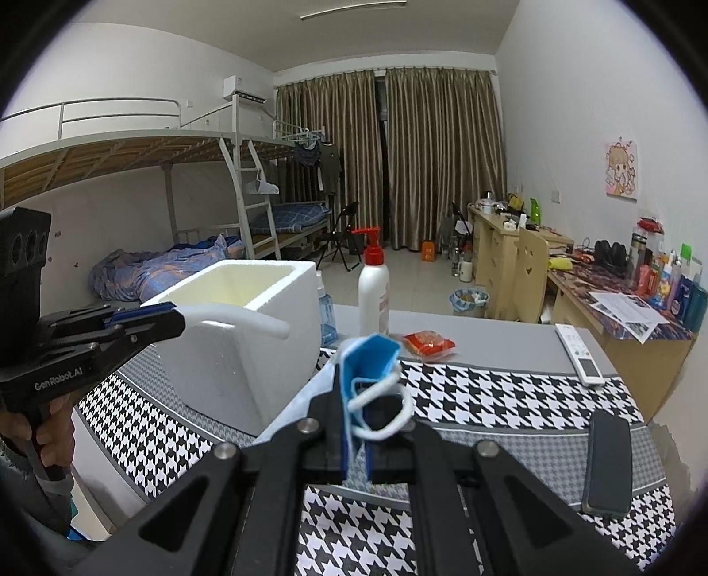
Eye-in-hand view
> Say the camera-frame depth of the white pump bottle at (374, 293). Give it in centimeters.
33.1 cm
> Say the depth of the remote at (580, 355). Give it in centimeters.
29.2 cm
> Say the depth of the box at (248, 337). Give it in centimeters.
20.1 cm
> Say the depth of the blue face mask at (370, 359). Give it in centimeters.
10.4 cm
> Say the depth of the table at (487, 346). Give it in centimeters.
36.5 cm
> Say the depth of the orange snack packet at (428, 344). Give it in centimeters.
35.0 cm
